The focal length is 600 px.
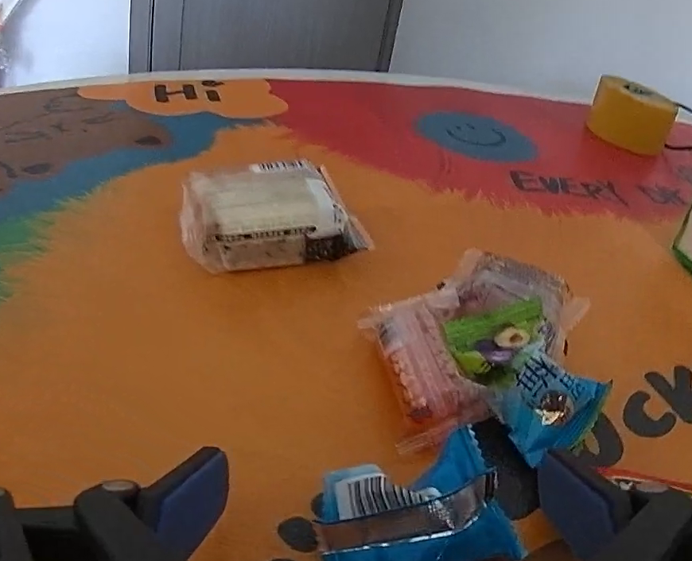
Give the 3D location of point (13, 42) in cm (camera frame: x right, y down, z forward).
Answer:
(-102.5, -74.0, 151.3)

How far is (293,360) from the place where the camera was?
0.732ft

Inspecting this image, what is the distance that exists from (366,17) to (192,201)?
5.977 feet

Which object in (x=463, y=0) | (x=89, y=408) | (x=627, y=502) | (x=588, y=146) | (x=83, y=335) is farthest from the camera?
(x=463, y=0)

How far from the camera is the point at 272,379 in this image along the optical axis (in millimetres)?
214

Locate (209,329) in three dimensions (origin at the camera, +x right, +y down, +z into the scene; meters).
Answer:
(-0.054, 0.019, 0.230)

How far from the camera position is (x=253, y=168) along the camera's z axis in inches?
10.87

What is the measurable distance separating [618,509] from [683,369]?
189 mm

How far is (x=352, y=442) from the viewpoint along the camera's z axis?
0.195m

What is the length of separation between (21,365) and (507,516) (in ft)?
0.600

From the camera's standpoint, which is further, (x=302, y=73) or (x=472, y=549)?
(x=302, y=73)

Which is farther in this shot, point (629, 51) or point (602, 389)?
point (629, 51)

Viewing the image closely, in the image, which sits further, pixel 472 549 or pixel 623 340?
pixel 623 340

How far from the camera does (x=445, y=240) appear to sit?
1.008 feet

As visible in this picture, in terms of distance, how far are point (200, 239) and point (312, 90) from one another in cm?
25.9

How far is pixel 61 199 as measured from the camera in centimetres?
29.2

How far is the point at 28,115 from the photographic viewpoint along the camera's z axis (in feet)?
1.235

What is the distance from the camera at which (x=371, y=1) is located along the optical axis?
6.016 ft

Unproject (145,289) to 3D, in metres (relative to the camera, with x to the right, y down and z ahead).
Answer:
(-0.086, 0.003, 0.244)

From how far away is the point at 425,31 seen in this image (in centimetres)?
169.6

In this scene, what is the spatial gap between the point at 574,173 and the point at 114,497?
1.311 feet

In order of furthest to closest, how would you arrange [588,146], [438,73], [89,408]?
1. [438,73]
2. [588,146]
3. [89,408]

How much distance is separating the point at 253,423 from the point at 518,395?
3.60 inches
